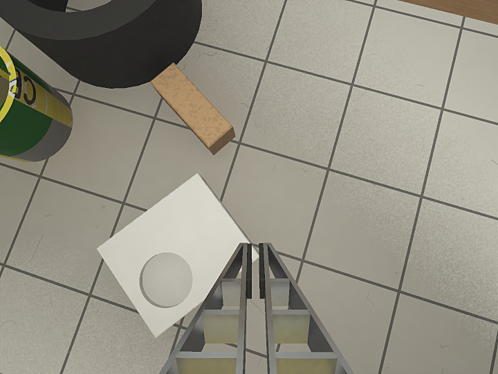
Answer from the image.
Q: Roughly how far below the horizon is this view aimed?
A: about 82 degrees
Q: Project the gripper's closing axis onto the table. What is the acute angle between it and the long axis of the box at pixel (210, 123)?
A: about 49 degrees
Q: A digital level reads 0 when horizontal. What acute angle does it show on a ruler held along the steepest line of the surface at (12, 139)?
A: about 87 degrees
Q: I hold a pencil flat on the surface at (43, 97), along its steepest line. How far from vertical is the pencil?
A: about 4 degrees
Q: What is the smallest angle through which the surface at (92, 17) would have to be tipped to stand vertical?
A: about 90 degrees
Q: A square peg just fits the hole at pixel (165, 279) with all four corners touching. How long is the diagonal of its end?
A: about 1.1 inches
